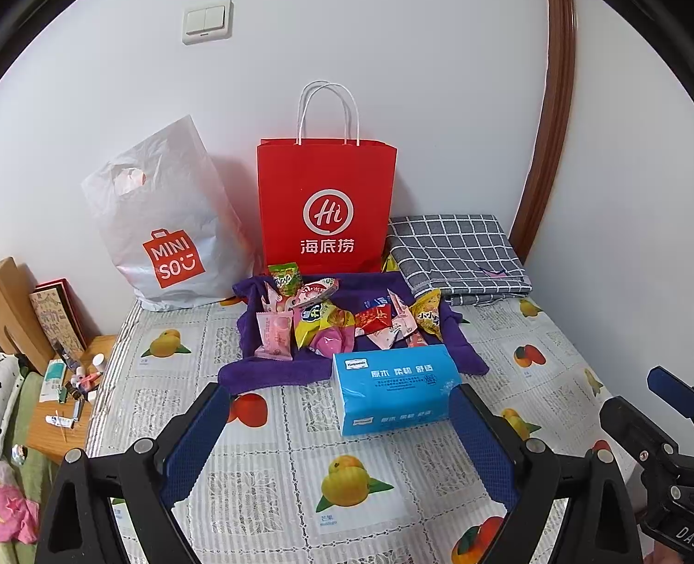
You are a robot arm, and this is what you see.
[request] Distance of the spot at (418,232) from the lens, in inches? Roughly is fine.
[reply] 24in
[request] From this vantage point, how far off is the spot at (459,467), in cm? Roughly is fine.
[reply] 27cm
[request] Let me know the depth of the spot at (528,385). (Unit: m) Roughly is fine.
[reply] 0.38m
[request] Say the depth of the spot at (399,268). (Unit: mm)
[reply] 548mm
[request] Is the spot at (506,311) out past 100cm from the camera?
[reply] No
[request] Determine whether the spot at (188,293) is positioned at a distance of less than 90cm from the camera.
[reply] Yes
